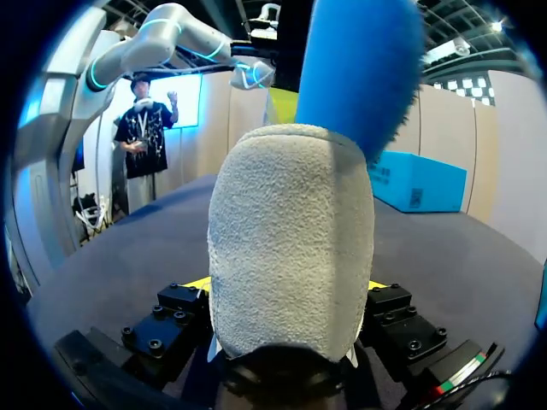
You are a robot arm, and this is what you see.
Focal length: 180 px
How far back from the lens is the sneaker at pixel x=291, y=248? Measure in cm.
5.3

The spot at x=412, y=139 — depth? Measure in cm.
146.4

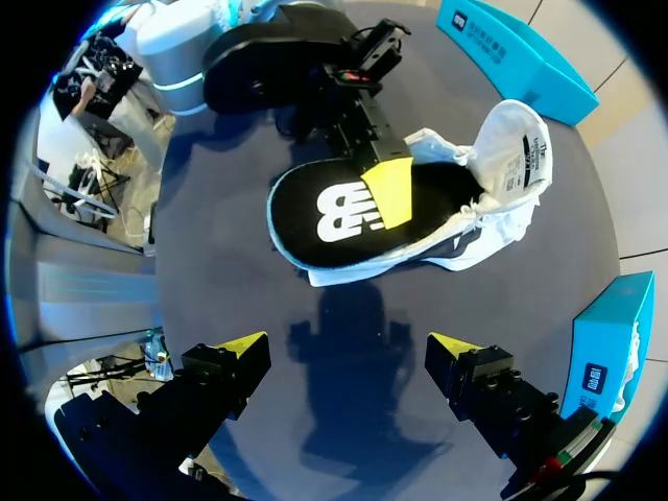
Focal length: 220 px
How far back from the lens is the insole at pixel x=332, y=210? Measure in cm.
11.3

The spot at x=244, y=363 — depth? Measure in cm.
7.6

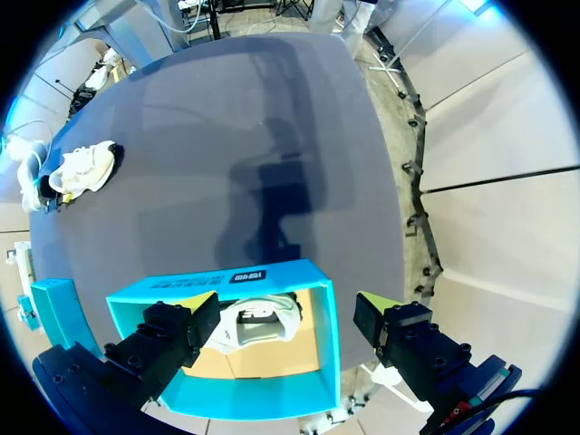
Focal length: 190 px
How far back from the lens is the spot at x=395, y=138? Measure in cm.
123.5

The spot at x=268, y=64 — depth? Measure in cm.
36.1

